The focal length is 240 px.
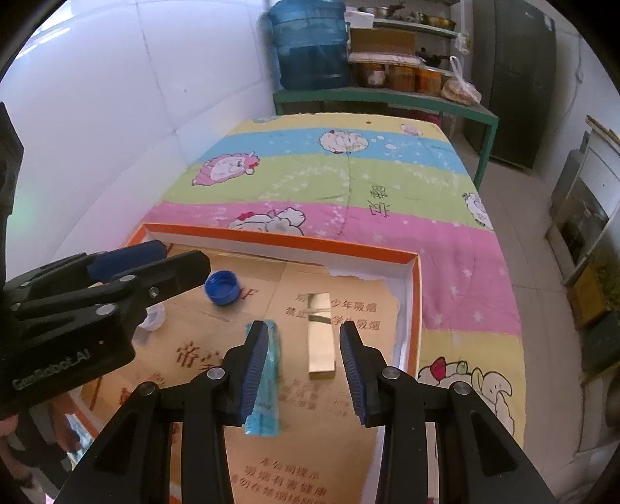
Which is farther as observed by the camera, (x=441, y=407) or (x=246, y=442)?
(x=246, y=442)

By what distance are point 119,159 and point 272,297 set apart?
1.049 ft

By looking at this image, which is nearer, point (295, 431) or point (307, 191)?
point (295, 431)

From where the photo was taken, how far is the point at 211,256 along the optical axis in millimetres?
232

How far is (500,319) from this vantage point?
0.514 feet

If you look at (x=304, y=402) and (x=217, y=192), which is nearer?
(x=304, y=402)

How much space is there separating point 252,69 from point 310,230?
2.107 feet

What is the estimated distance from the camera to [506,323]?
0.153 m

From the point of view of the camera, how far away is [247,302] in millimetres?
194

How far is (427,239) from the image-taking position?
22.1 centimetres

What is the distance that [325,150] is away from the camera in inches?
13.99

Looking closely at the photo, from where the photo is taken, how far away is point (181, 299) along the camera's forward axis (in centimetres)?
20.1

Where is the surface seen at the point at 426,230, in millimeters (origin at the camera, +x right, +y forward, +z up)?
(127, 228, 37)

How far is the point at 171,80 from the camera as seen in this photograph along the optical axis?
291 mm

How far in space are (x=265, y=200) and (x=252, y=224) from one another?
1.79 inches

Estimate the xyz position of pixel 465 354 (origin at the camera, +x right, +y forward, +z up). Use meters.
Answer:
(0.124, 0.147, -0.070)

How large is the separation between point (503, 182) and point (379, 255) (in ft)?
5.499

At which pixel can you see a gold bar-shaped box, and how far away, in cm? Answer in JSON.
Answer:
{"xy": [321, 335], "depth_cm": 15.2}
